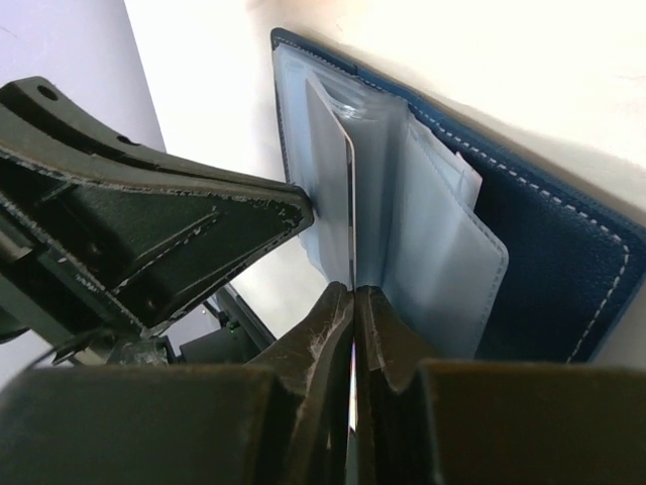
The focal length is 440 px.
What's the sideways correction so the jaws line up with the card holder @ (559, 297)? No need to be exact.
Should be 0.05m right.
